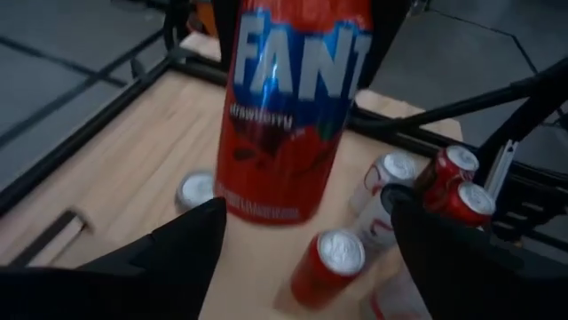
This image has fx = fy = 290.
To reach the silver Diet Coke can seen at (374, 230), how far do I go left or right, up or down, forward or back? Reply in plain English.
0.097 m to the right, 0.142 m down and 0.205 m forward from the fingertips.
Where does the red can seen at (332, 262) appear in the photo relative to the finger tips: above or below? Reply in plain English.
In the photo, the red can seen at (332, 262) is below the finger tips.
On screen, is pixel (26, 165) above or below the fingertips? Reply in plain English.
In the picture, pixel (26, 165) is above the fingertips.
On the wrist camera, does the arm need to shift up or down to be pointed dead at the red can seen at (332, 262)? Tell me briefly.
Down from the camera's view.
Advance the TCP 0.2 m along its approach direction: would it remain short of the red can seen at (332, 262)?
no
